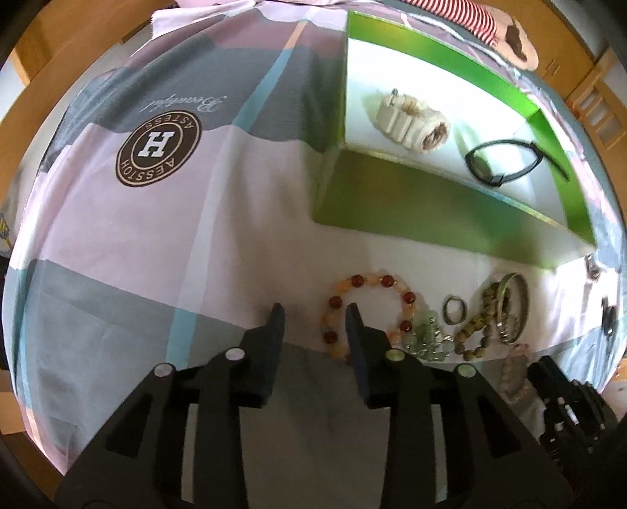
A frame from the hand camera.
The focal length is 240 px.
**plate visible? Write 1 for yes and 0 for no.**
0

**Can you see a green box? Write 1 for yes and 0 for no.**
1

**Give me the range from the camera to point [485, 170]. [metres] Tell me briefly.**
Close to 0.184 m.

